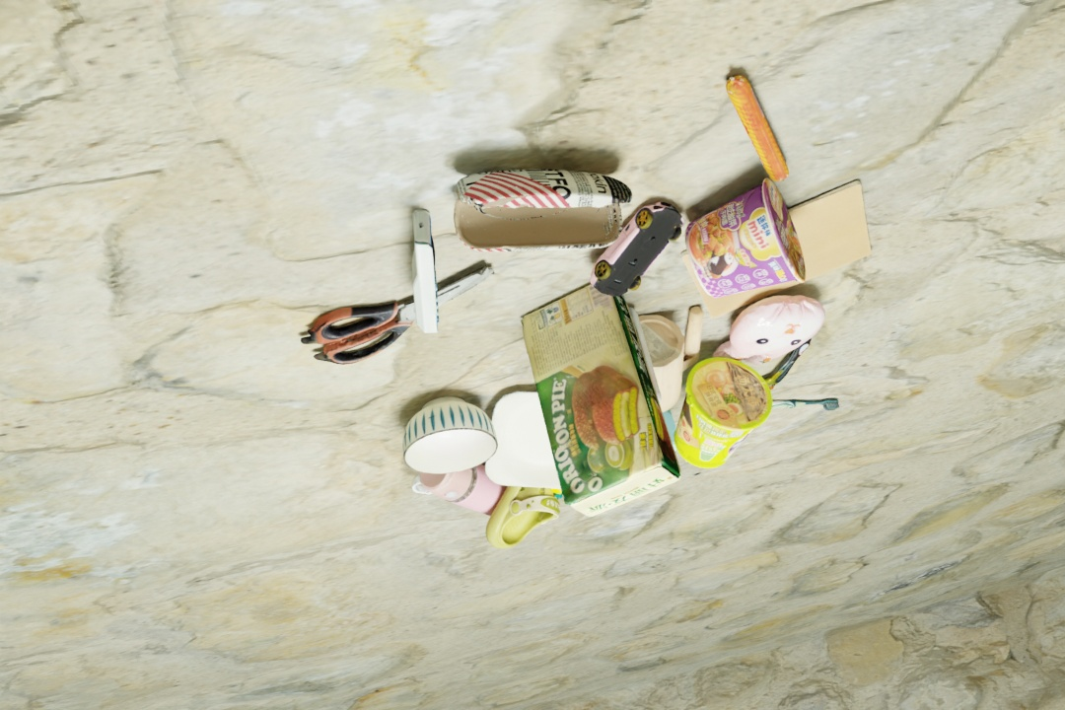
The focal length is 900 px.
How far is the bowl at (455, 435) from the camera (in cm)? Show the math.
Edge pixels: (403, 440), (496, 441)
Actual span parallel to the image plane ~ 11.8 cm
Apparent span = sqrt((496 - 403)**2 + (441 - 440)**2) = 93 px
Depth = focal length * actual span / apparent span = 900 * 11.8 / 93 = 114.2 cm
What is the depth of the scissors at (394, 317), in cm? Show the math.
Edge pixels: (300, 334), (492, 271)
Actual span parallel to the image plane ~ 21.2 cm
Apparent span = sqrt((492 - 300)**2 + (334 - 271)**2) = 202 px
Depth = focal length * actual span / apparent span = 900 * 21.2 / 202 = 94.5 cm
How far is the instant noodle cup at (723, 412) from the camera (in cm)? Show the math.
Edge pixels: (717, 357), (717, 467)
Actual span parallel to the image plane ~ 14.2 cm
Apparent span = 467 - 357 = 110 px
Depth = focal length * actual span / apparent span = 900 * 14.2 / 110 = 116.2 cm
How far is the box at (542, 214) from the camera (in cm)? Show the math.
Edge pixels: (455, 202), (629, 202)
Actual span parallel to the image plane ~ 16.2 cm
Apparent span = 629 - 455 = 174 px
Depth = focal length * actual span / apparent span = 900 * 16.2 / 174 = 83.8 cm
